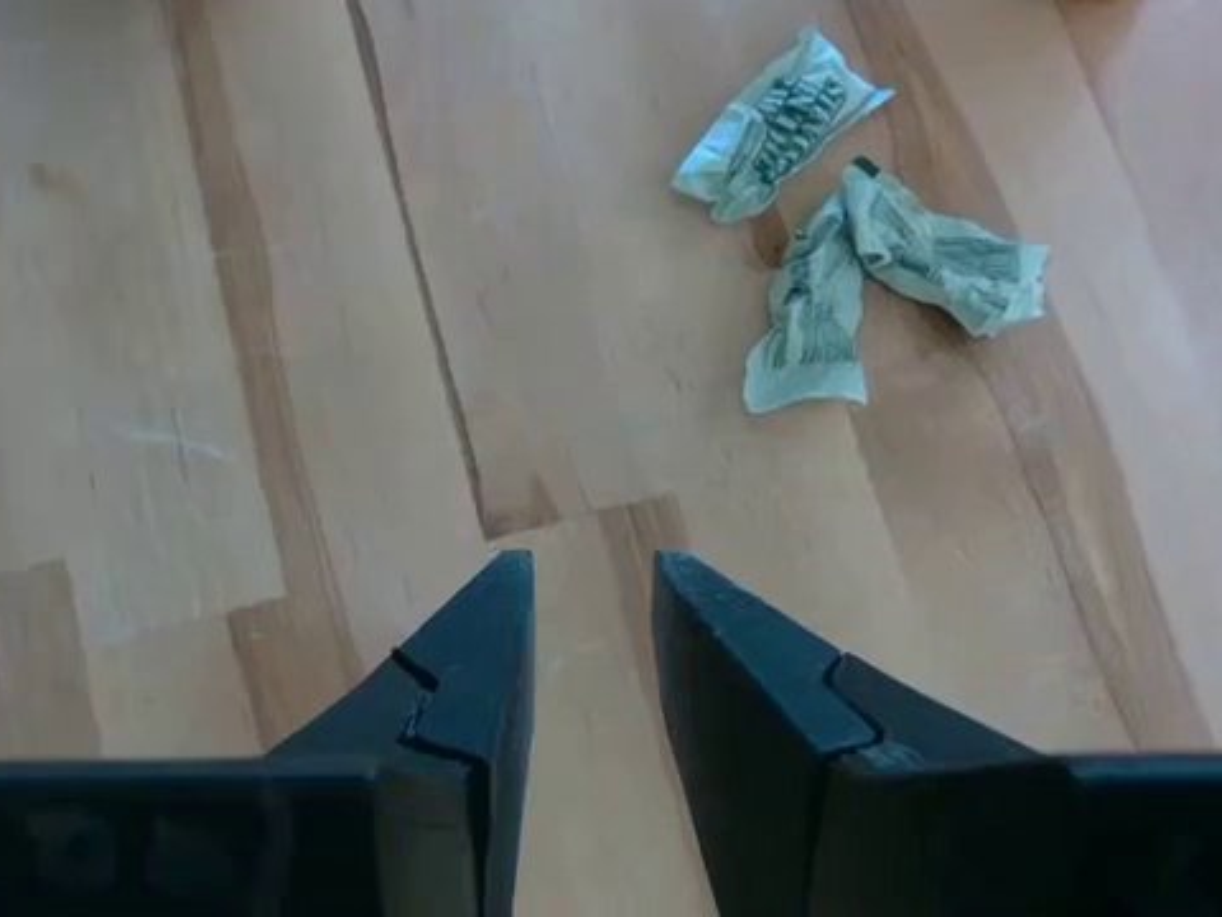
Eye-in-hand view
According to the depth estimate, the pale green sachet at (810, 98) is 190 millimeters from the camera.
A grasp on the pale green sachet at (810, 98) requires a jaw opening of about 22 millimeters.
